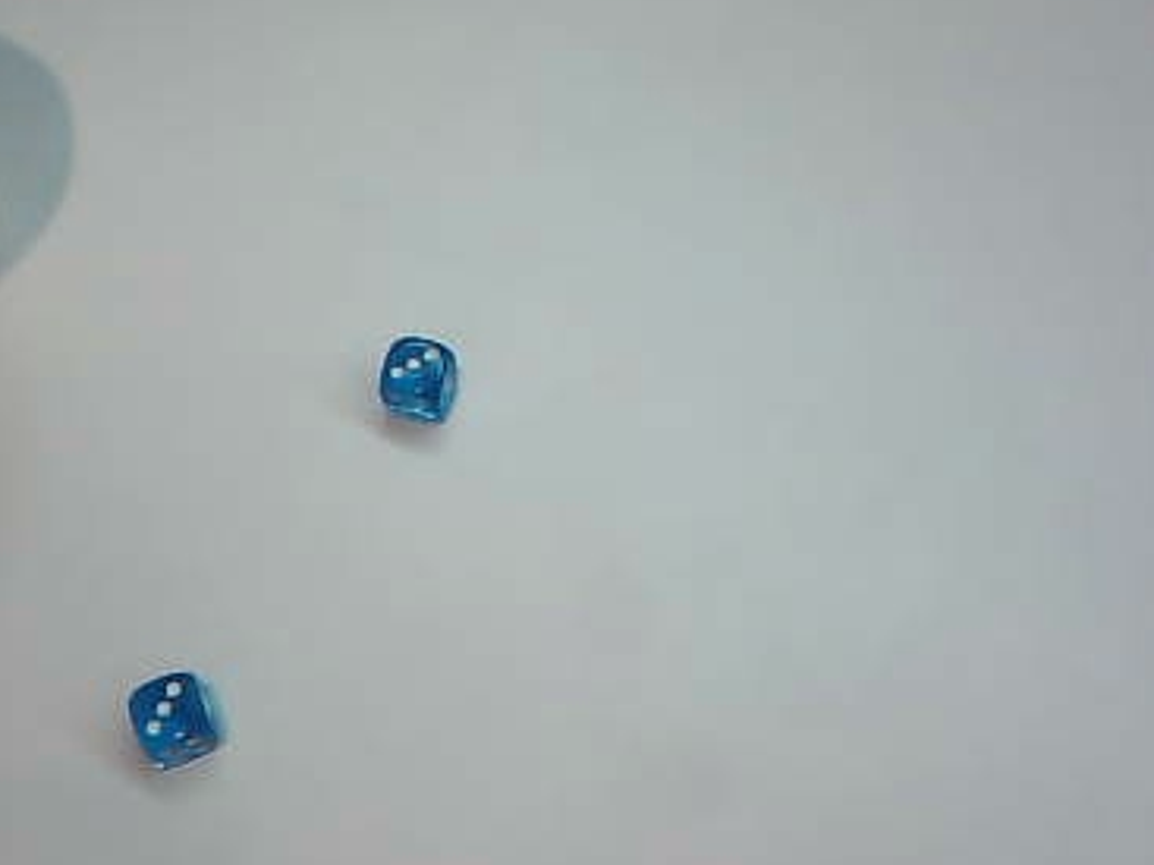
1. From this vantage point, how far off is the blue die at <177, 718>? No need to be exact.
~23 cm.
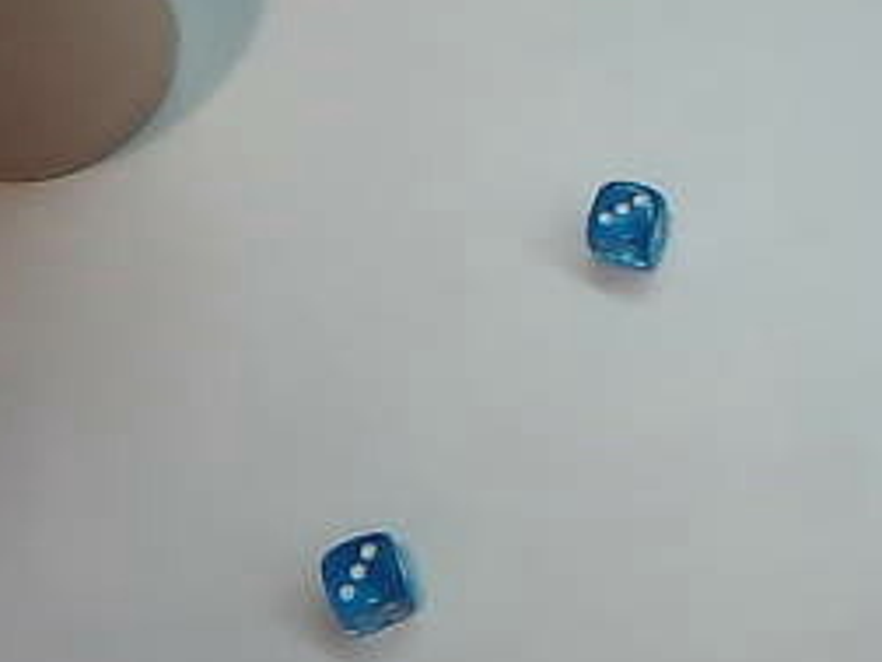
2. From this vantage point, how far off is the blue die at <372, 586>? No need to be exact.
~25 cm.
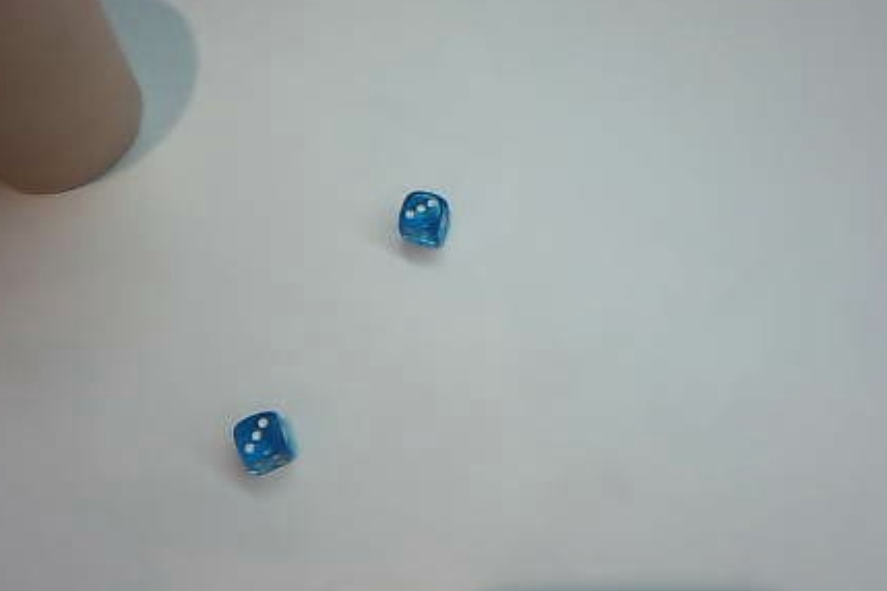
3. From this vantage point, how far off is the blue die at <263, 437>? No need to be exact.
~23 cm.
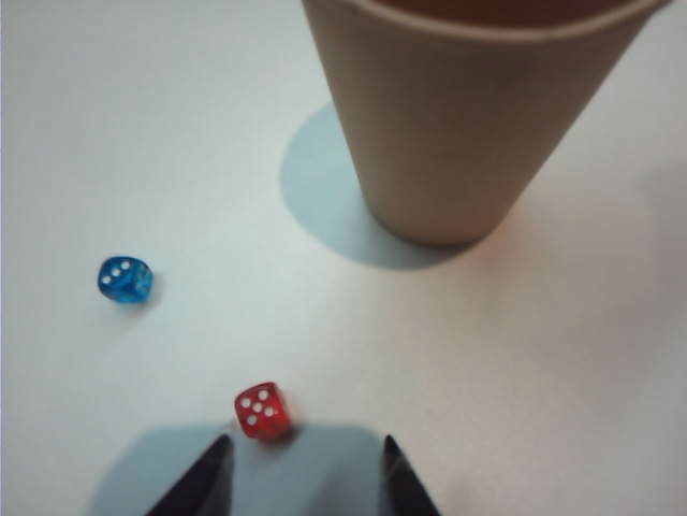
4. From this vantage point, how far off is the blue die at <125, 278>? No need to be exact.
~15 cm.
